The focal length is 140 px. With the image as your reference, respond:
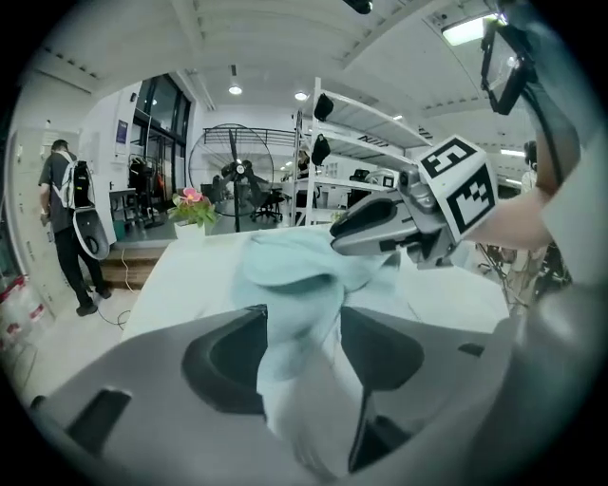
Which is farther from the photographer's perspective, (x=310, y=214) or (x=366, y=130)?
(x=366, y=130)

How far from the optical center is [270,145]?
5770 millimetres

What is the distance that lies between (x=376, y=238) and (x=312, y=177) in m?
1.192

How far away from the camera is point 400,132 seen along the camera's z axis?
143.7 centimetres

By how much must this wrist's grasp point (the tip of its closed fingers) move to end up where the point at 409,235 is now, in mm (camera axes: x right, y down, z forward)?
(105, -57, 23)

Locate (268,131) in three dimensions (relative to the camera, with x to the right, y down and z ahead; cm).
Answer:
(-160.1, -492.0, 554.8)

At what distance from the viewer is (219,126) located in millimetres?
831

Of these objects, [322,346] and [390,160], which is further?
[390,160]

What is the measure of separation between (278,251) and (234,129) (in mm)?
1196

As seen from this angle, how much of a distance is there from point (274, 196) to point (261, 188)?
143.8 cm

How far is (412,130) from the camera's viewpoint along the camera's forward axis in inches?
52.37

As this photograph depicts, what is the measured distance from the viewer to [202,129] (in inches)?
183.58

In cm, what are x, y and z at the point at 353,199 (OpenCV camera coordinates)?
(99.5, -78.1, 270.2)

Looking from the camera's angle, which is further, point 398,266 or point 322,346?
point 398,266

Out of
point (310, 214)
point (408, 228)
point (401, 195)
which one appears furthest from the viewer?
point (310, 214)

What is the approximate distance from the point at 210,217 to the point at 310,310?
34.8 centimetres

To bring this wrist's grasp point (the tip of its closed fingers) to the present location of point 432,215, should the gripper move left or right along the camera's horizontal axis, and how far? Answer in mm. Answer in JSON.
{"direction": "right", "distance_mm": 118}

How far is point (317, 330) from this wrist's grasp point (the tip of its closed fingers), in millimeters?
73

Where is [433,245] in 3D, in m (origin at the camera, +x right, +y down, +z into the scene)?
(0.133, 0.006, 0.118)

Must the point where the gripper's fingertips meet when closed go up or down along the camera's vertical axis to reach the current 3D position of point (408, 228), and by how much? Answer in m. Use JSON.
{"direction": "up", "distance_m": 0.064}

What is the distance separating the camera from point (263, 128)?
545.5 centimetres

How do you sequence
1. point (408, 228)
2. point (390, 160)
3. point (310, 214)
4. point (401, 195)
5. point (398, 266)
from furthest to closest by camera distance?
point (390, 160)
point (310, 214)
point (398, 266)
point (401, 195)
point (408, 228)

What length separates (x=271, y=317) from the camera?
0.556 ft

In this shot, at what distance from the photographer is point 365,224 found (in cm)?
20.3

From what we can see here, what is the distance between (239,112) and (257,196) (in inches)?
270.80

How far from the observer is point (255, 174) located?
124.6cm

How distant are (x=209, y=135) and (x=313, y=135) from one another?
0.842 m
